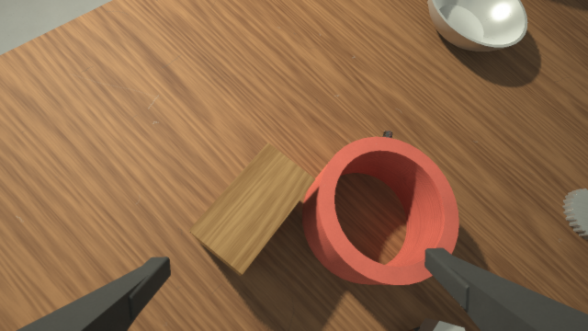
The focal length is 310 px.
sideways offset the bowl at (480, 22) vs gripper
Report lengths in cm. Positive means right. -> 21
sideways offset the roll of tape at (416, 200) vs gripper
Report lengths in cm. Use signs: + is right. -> 9
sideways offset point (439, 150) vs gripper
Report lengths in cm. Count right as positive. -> 13
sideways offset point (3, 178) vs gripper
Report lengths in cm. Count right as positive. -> -20
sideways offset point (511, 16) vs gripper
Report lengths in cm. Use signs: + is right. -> 23
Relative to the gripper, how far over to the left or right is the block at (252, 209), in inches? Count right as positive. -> -1
